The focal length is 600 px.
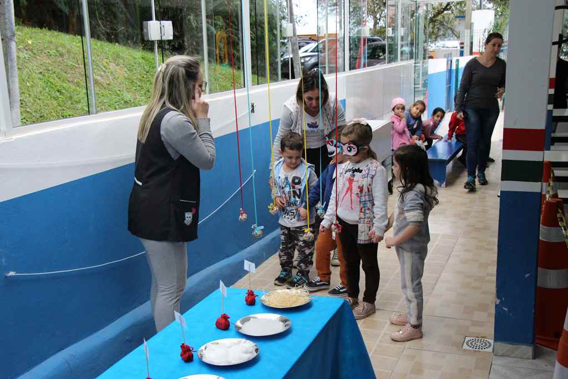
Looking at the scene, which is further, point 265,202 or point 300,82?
point 265,202

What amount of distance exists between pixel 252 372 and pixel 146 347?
1.31 ft

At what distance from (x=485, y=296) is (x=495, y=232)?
66.6 inches

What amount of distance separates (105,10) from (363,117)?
4.94 metres

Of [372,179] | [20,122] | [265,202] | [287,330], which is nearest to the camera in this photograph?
[287,330]

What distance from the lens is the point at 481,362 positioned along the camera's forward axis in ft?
11.8

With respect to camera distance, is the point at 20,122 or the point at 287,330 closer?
the point at 287,330

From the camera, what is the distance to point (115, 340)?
11.9ft

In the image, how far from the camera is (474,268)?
514 cm

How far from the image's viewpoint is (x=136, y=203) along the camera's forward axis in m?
3.36

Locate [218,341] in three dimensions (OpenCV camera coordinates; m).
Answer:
(-0.27, 0.62, 2.46)

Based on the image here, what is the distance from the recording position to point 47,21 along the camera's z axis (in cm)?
334

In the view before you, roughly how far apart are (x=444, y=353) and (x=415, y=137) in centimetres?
454

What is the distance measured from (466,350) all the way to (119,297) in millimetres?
2203

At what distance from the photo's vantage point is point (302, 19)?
263 inches

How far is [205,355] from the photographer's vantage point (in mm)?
2334

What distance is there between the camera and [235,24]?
5.23 metres

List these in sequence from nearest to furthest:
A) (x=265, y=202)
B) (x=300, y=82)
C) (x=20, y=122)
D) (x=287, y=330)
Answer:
(x=287, y=330)
(x=20, y=122)
(x=300, y=82)
(x=265, y=202)

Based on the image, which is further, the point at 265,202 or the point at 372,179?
the point at 265,202

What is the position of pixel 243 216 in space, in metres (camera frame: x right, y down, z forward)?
(-0.25, 0.17, 3.72)

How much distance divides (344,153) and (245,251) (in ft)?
5.56

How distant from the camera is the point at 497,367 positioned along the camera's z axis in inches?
138

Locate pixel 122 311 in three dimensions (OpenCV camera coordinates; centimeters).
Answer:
(-103, 78, 381)
